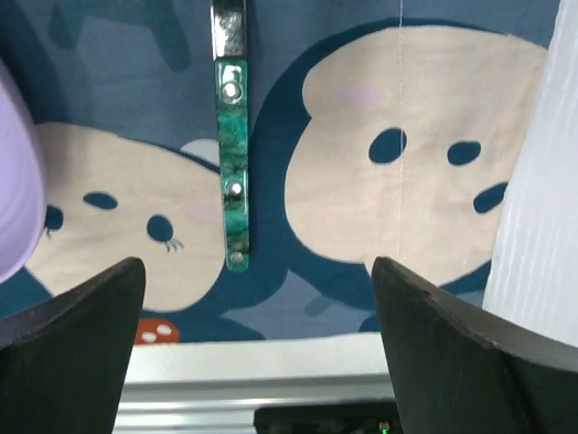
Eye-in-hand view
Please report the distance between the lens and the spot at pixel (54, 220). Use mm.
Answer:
211 millimeters
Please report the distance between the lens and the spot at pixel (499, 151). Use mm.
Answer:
182 millimeters
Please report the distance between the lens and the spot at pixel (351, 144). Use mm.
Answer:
181 millimeters
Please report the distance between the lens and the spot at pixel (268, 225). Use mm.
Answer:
213 millimeters
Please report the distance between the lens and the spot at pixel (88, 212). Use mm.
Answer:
208 millimeters
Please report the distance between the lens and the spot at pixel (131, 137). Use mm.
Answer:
179 millimeters
